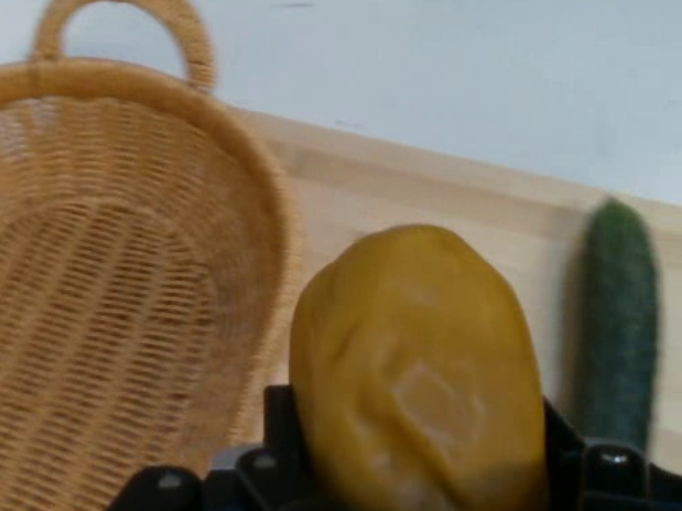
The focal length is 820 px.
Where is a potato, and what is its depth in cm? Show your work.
Location: (418, 385)
Endpoints: (297, 403), (540, 380)
Size in pixels = sqrt((540 - 297)^2 + (403 - 380)^2) = 244 px
Physical size ≈ 4.6 cm
Distance = focal length * physical size / size in pixels = 820 * 4.6 / 244 = 15.5 cm
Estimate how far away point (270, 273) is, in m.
0.414
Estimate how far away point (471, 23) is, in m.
0.580
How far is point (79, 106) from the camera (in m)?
0.471
